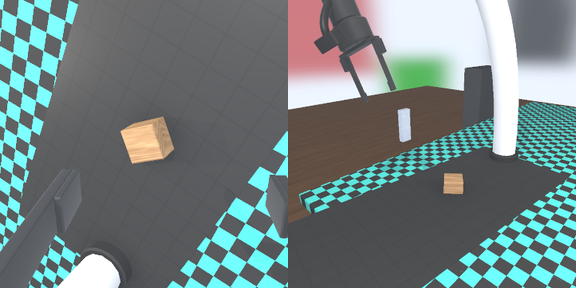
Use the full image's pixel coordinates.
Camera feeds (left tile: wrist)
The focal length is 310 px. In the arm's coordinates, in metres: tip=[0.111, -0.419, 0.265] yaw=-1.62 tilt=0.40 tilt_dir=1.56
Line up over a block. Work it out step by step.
Block: pixel (148, 140)
Spot straight below the gripper: (266, 75)
Offset right in the picture ~ -0.122 m
Offset up in the picture ~ -0.084 m
Picture right, in the arm's axes = (cos(yaw), sin(yaw)) = (cos(-1.62), sin(-1.62)) = (-0.049, -0.999)
Picture up, in the arm's axes = (-sin(yaw), cos(yaw)) = (0.999, -0.049)
Move = offset right * picture right + offset up * picture up = -0.122 * (-0.049, -0.999) + (-0.084) * (0.999, -0.049) = (-0.078, 0.126) m
Goal = tip + move = (0.111, -0.419) + (-0.078, 0.126) = (0.033, -0.293) m
Distance to move = sqrt((-0.078)**2 + 0.126**2) = 0.148 m
Lined up before moving (within 0.02 m)? 0.148 >= 0.02, so no
